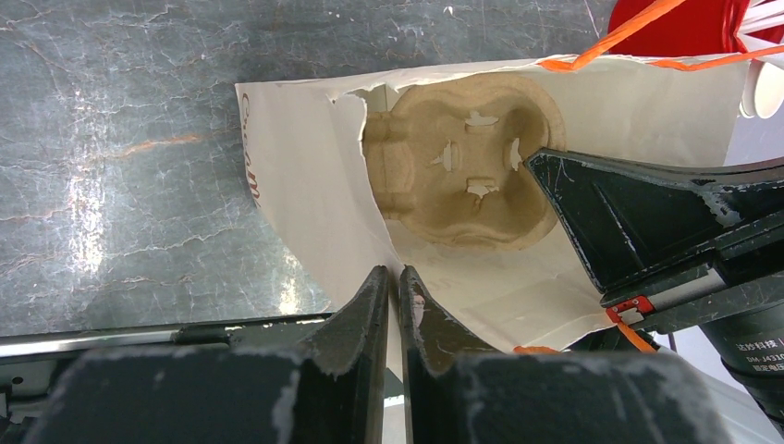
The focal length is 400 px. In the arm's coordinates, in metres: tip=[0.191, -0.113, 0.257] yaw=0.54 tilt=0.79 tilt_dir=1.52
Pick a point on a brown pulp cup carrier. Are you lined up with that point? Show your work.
Brown pulp cup carrier: at (447, 147)
Where the gripper would land, going straight down: (362, 252)
Offset right in the picture ≈ 0.078 m
Offset up in the picture ≈ 0.040 m
Picture right, in the arm's axes = (cos(yaw), sin(yaw)) = (cos(0.54), sin(0.54)) = (0.858, 0.514)
Picture up, in the arm's axes = (-sin(yaw), cos(yaw)) = (-0.514, 0.858)
Move = offset right × picture right + offset up × picture up = 0.078 × (0.858, 0.514) + 0.040 × (-0.514, 0.858) = (0.046, 0.074) m
New position = tip + move = (0.191, -0.113) + (0.046, 0.074) = (0.237, -0.039) m
Length of the move = √(0.046² + 0.074²) = 0.087 m
Lined up (within 0.02 m)? 0.087 ≥ 0.02, so no
